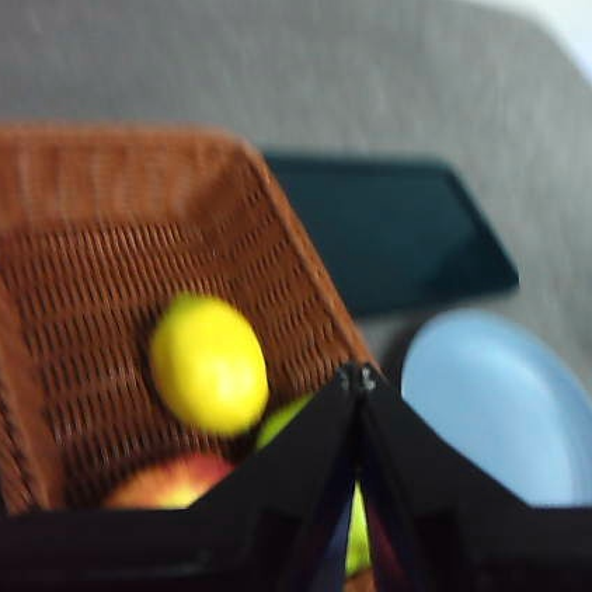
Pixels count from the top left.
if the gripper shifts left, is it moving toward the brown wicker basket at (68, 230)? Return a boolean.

True

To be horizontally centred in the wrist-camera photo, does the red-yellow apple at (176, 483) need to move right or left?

Right.

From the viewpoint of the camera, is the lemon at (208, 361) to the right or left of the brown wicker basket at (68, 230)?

Right.

